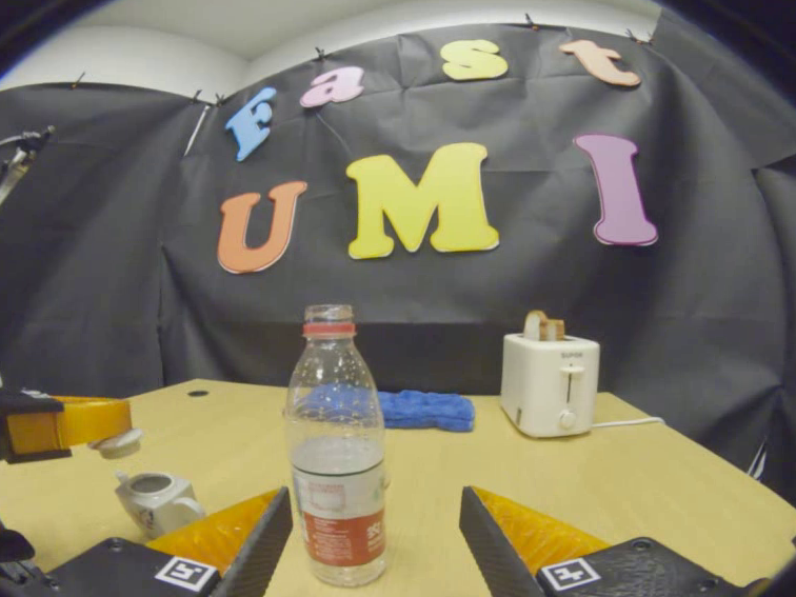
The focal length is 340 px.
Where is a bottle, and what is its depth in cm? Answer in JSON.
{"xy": [333, 413], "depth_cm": 17.9}
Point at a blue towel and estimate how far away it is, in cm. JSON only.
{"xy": [413, 408], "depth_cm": 61.3}
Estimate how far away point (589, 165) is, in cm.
55.2
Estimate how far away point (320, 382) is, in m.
0.184
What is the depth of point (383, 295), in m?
0.780
